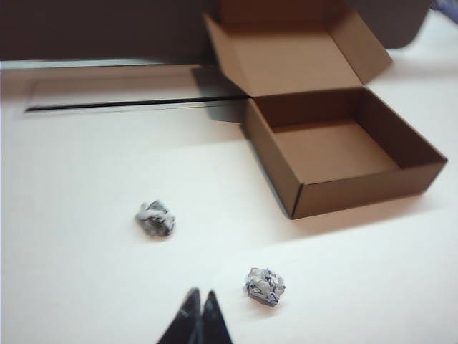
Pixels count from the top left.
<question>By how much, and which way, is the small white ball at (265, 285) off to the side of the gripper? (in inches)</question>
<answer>1.4 in right</answer>
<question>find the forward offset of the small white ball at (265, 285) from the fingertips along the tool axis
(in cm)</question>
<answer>15.4 cm</answer>
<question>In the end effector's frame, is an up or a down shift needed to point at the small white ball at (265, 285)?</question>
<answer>down</answer>
